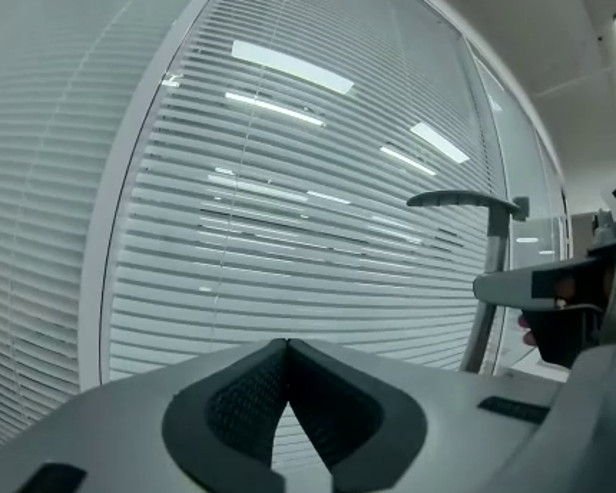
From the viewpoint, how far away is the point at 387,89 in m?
0.392

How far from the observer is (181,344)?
0.244 m

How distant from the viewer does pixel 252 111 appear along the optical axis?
11.18 inches

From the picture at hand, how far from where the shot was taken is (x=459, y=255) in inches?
18.53

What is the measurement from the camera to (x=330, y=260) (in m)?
0.330

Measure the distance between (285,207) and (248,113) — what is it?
15.4 cm

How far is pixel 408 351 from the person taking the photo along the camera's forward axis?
0.400 metres

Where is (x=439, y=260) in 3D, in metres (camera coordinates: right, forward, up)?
(0.282, 0.433, -0.031)

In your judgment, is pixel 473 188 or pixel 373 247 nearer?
pixel 373 247

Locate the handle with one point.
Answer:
(463, 199)

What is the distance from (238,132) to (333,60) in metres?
0.259

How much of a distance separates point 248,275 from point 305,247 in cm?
9.2

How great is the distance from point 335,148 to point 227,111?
7.16 inches

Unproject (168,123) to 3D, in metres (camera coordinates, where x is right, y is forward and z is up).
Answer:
(-0.191, 0.236, 0.168)

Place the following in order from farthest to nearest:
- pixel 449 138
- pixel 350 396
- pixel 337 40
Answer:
1. pixel 449 138
2. pixel 337 40
3. pixel 350 396

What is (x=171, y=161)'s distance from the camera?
0.242m

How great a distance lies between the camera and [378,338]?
363 mm

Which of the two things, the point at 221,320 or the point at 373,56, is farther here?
the point at 373,56
